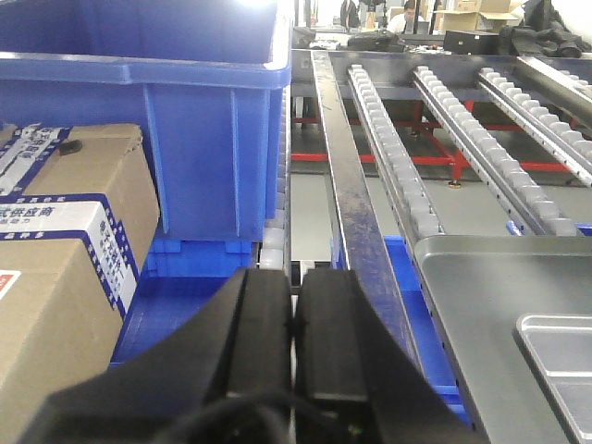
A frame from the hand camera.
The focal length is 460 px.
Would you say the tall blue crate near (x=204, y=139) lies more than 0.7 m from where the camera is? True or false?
False.

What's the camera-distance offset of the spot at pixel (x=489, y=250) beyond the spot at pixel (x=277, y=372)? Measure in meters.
0.370

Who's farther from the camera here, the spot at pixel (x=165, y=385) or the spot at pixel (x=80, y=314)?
spot at pixel (x=80, y=314)

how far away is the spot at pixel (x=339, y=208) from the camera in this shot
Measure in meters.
0.475

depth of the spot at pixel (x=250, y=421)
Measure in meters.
0.070

